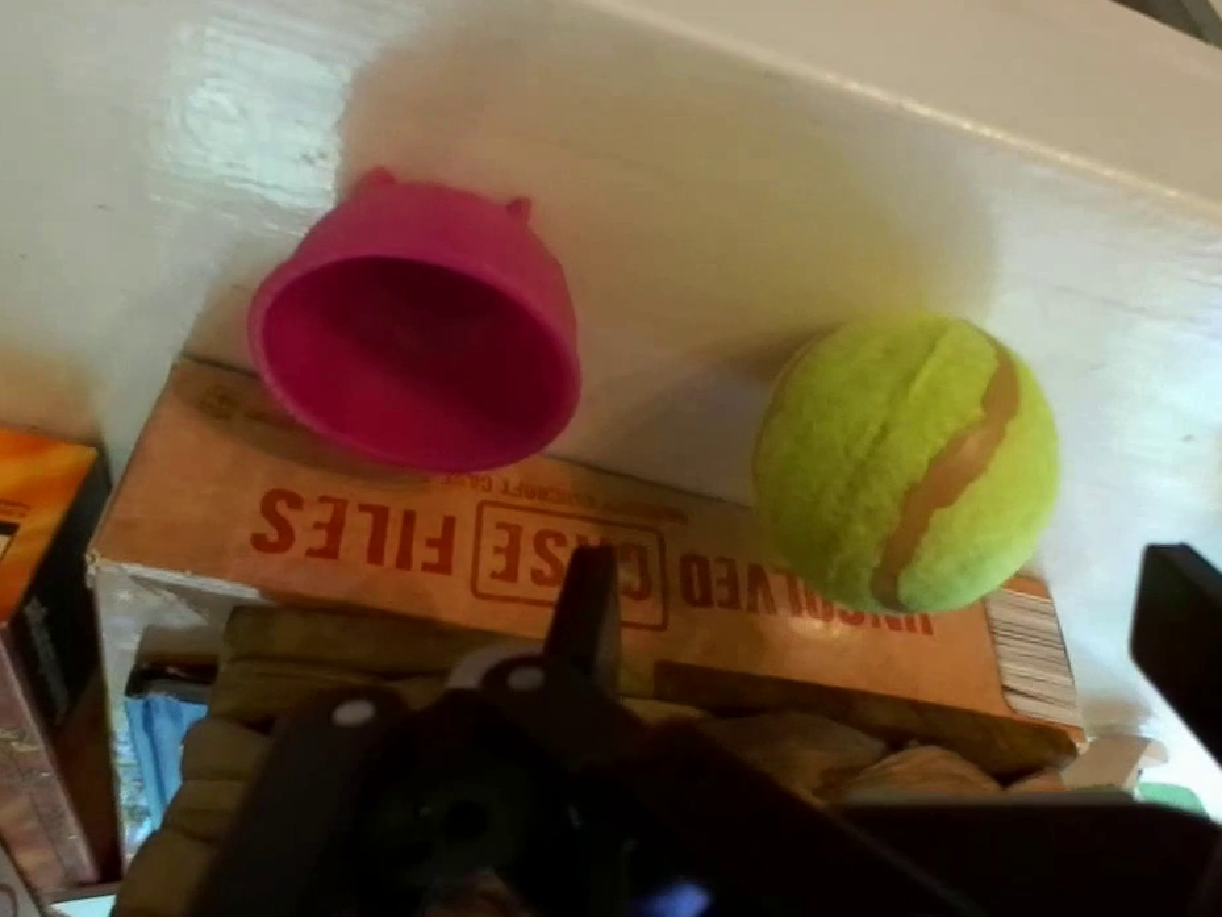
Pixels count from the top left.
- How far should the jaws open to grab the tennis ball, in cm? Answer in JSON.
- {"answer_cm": 5.9}
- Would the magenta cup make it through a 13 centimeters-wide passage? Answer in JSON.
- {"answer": true}
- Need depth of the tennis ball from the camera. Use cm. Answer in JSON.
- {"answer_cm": 17.7}
